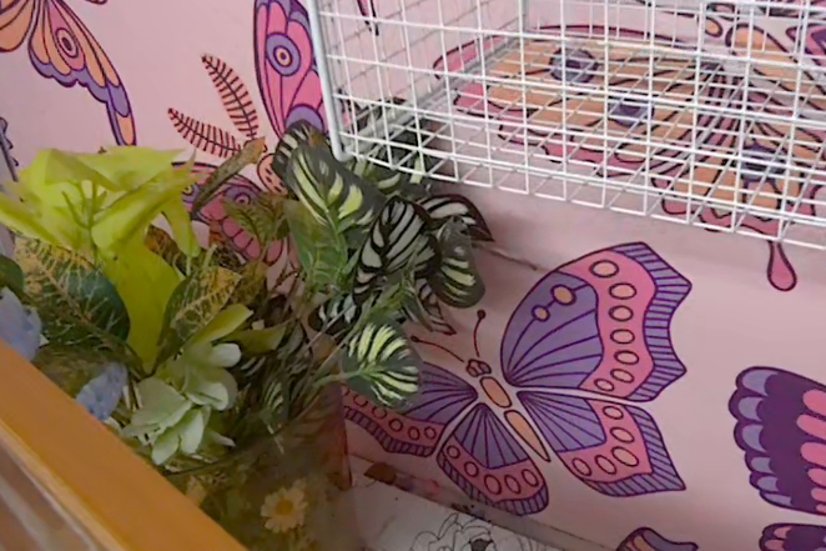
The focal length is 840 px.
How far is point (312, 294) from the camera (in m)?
0.497
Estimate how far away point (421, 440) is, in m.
0.640
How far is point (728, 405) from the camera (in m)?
0.501
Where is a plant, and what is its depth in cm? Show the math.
Position in the image: (197, 327)
Edges: (202, 171), (230, 451)
Size in the image = √((230 - 202)² + (451 - 171)²) = 281 px
Real size ≈ 15.5 cm
Depth = focal length · real size / size in the image = 840 · 15.5 / 281 = 46.3 cm
